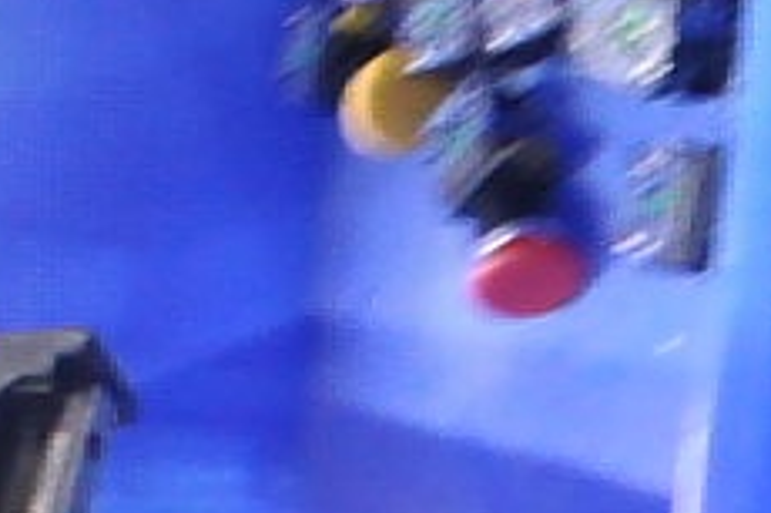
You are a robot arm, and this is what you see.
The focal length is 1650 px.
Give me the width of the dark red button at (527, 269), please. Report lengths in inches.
1.4

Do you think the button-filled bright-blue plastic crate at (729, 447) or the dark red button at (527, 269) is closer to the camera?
button-filled bright-blue plastic crate

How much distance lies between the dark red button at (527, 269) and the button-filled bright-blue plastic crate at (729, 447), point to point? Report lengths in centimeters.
26.7

